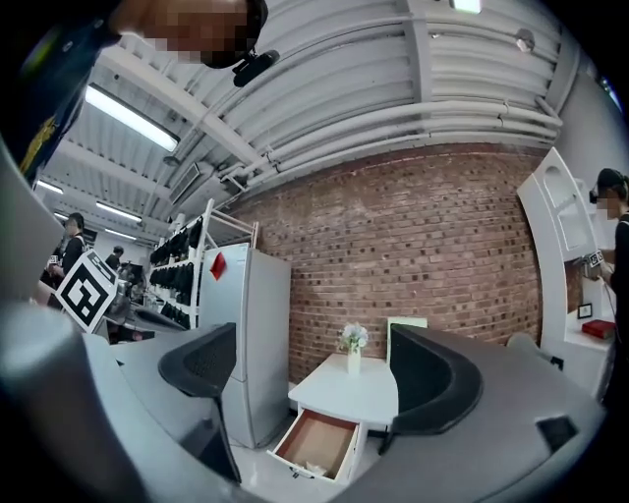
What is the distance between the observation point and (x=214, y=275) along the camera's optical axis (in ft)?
2.897

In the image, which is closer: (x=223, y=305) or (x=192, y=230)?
(x=223, y=305)

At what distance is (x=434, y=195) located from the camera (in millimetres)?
948

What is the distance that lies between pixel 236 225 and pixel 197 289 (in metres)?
0.743

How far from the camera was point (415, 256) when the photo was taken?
3.096ft

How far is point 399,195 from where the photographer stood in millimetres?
1080

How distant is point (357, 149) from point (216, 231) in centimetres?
164.6

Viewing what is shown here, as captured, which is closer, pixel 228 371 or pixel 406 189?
pixel 228 371

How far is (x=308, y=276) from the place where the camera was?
50.54 inches

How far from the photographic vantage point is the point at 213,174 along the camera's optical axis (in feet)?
5.277

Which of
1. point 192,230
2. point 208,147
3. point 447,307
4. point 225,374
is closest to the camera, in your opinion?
point 225,374

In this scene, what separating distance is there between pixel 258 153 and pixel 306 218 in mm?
1099

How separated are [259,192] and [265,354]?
185.6cm

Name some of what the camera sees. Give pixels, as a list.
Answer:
- drawer [319, 436]

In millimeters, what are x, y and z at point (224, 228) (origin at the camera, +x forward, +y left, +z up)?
(1397, 911, 241)

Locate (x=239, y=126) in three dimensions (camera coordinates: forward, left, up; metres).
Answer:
(1.227, 0.794, 1.358)

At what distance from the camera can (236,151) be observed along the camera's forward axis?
134.5cm

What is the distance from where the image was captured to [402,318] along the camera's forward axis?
0.802 m
